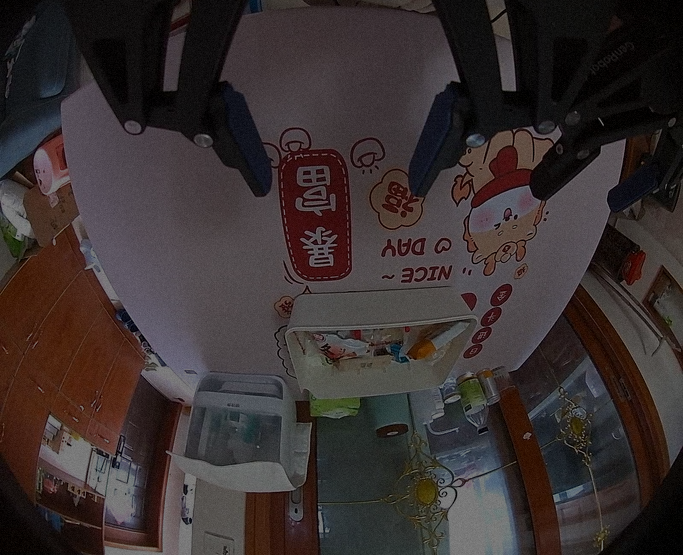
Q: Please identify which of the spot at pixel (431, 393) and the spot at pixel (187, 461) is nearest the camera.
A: the spot at pixel (187, 461)
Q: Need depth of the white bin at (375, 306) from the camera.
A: 40.0 cm
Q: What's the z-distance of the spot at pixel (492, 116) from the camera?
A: 6.3 cm
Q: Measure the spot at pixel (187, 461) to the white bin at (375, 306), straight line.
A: 53.5 cm
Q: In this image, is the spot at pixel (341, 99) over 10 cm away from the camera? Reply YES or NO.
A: YES
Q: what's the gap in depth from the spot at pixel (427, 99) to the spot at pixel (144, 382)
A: 178.4 cm
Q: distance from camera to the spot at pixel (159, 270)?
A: 39.1 cm
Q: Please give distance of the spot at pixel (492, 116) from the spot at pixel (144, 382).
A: 329.4 cm
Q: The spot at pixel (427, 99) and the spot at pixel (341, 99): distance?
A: 10.5 cm
